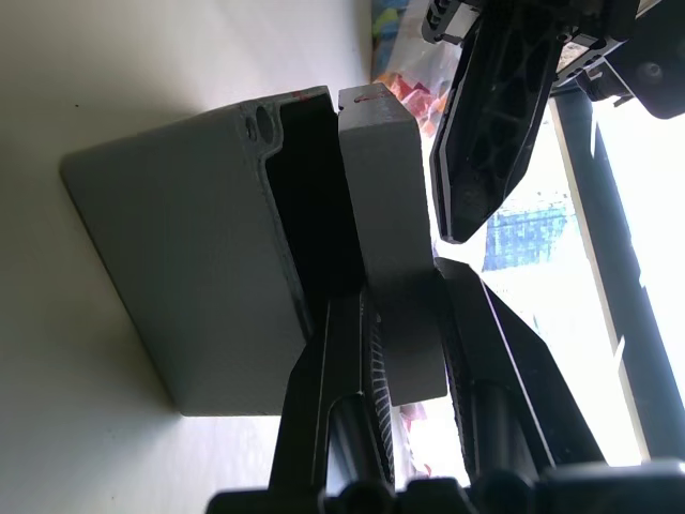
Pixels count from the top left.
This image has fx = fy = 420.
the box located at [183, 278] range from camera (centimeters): 9.1
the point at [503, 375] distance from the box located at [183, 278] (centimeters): 6.7
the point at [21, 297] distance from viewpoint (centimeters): 7.7
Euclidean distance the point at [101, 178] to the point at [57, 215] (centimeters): 1.2
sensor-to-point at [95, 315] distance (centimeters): 9.2
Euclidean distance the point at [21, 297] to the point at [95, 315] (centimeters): 1.7
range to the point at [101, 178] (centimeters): 8.6
